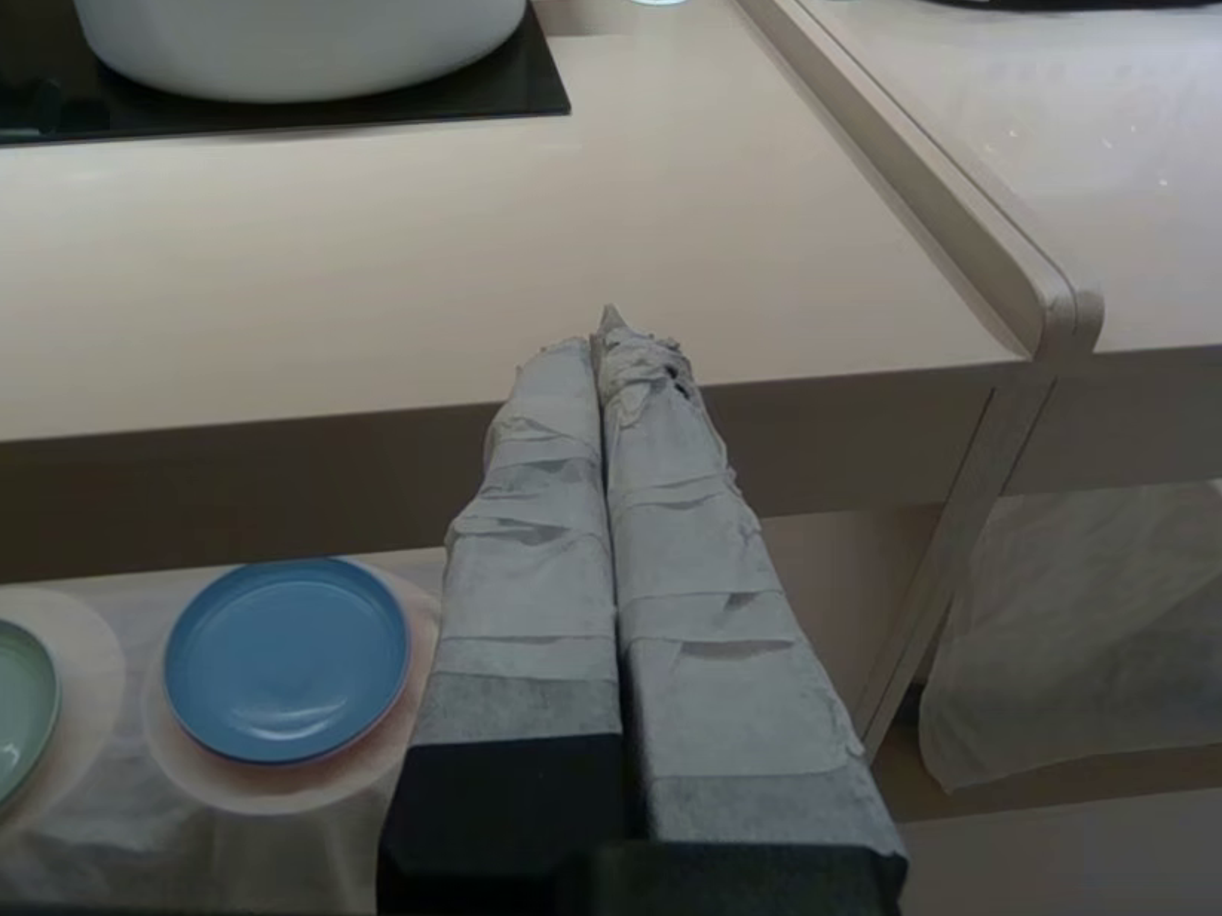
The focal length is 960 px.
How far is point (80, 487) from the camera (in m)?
0.39
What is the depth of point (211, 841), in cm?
68.0
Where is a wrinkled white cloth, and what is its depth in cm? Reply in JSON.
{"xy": [1184, 615], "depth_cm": 75.7}
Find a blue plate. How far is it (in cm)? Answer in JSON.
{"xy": [285, 652], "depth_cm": 77.0}
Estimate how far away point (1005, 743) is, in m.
0.80
